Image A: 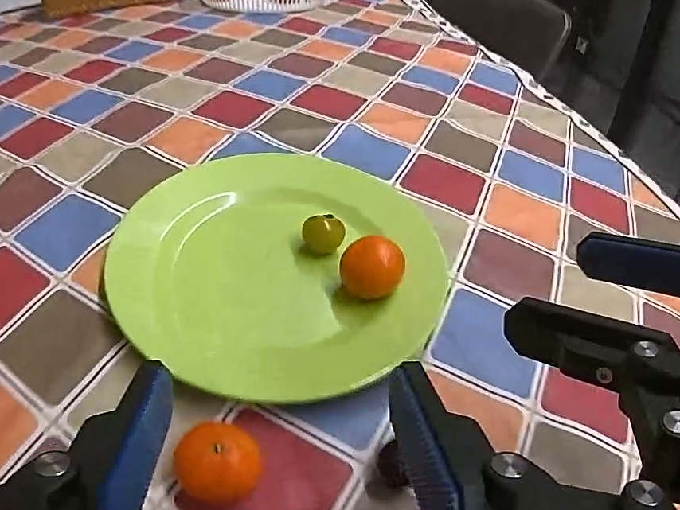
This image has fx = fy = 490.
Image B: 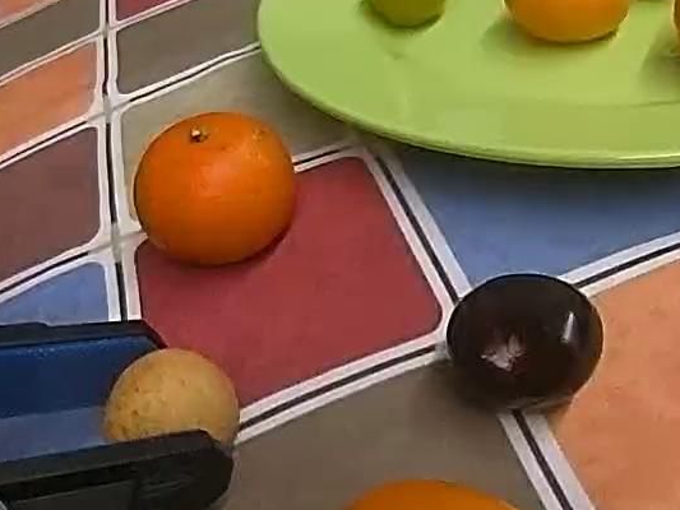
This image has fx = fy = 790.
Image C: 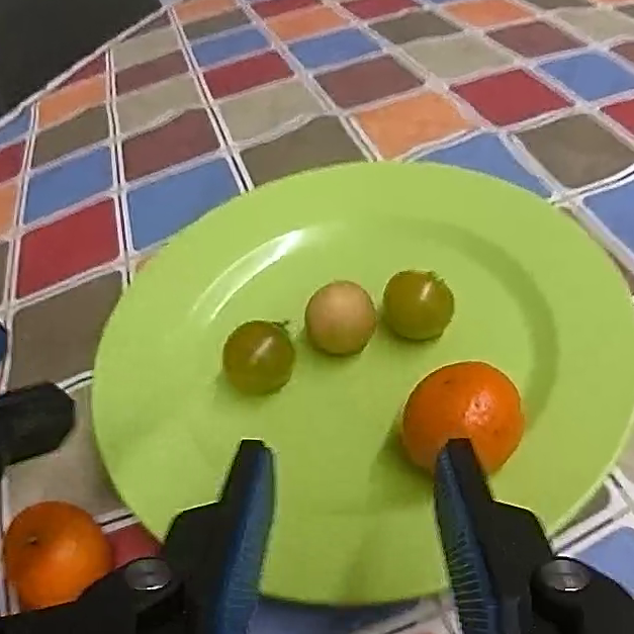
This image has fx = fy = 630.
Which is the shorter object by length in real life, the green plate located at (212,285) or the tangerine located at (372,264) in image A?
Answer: The tangerine
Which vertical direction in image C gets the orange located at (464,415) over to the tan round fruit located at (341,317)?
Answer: Up
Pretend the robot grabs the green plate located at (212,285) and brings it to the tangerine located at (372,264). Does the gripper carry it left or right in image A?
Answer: Right
